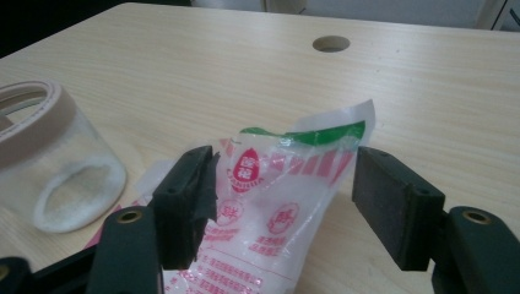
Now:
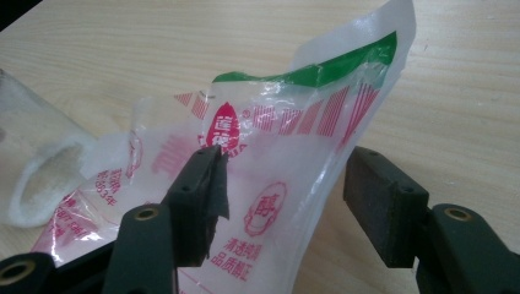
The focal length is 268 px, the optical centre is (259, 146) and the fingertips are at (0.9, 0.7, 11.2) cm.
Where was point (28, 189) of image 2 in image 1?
[52, 200]
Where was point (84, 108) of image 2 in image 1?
[106, 135]
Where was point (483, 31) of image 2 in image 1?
[418, 119]
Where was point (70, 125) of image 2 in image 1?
[100, 147]
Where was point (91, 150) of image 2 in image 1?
[118, 171]
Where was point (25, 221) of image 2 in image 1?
[48, 227]
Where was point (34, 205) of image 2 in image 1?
[61, 213]
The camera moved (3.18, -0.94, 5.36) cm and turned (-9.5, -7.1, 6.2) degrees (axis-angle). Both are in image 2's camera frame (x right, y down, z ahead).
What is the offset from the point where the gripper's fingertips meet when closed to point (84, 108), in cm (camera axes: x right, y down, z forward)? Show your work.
Match in image 1: (106, 135)
Lens distortion: small
Corrected for the turn = (106, 135) rotated by (9.5, 7.1, -6.2) degrees = (143, 106)
Disparity in x = 143 - 84 = 59 px
Pixels from centre = 143 - 259 = -116 px
Depth = (focal length · move right - pixels from centre · move ahead) / disparity = (268 · 3.18 - (-116) · 5.36) / 59 = (852.24 - (-621.76)) / 59 = 1474 / 59 = 25.0 cm
Right of the camera ≈ -16.6 cm
Down from the camera ≈ -3.6 cm
Offset = (right, down, depth) - fingertips = (-16.6, -3.6, 25.0) - (0.9, 0.7, 11.2) = (-17.5, -4.3, 13.8) cm
Would closing now pinch that exact spot? no
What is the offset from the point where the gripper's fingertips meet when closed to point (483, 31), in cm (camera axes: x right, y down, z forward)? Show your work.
Match in image 1: (418, 119)
Lens distortion: small
Corrected for the turn = (418, 119) rotated by (9.5, 7.1, -6.2) degrees = (467, 47)
Disparity in x = 467 - 483 = -16 px
Pixels from centre = 467 - 259 = 208 px
Depth = (focal length · move right - pixels from centre · move ahead) / disparity = (268 · 3.18 - 208 · 5.36) / (-16) = (852.24 - 1114.88) / (-16) = -262.64 / (-16) = 16.4 cm
Right of the camera ≈ 13.9 cm
Down from the camera ≈ -7.1 cm
Offset = (right, down, depth) - fingertips = (13.9, -7.1, 16.4) - (0.9, 0.7, 11.2) = (13.0, -7.8, 5.2) cm
Would closing now pinch that exact spot? no
